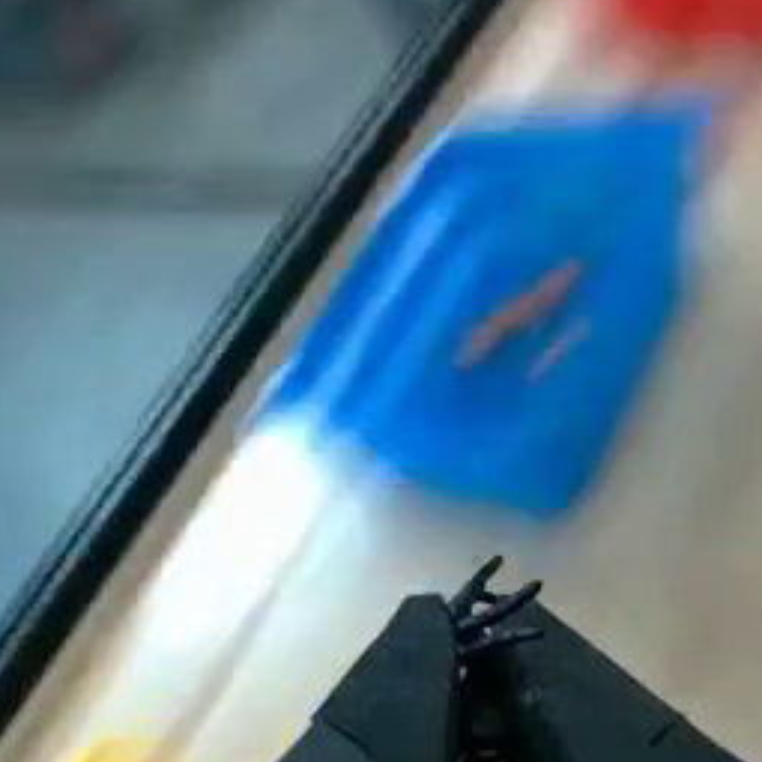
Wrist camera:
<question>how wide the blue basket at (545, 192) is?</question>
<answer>0.119 meters</answer>
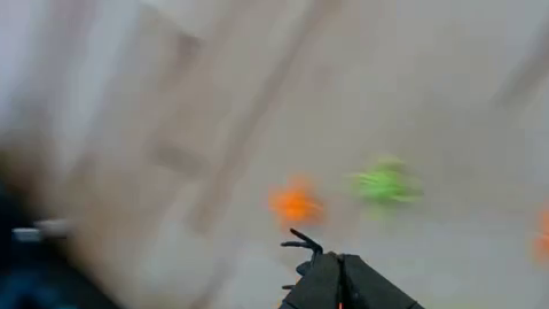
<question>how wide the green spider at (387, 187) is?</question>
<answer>0.027 meters</answer>
